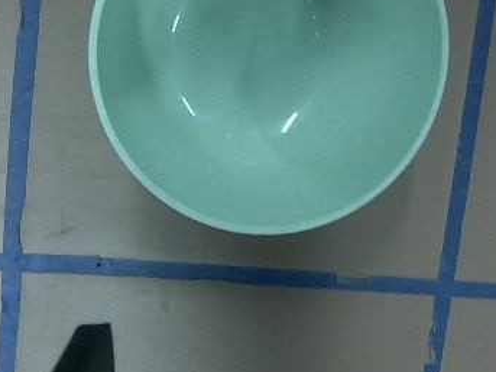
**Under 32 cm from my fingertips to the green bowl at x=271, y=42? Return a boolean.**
true

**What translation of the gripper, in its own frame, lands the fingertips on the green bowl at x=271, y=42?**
0.9 cm left, 6.3 cm up, 19.5 cm forward

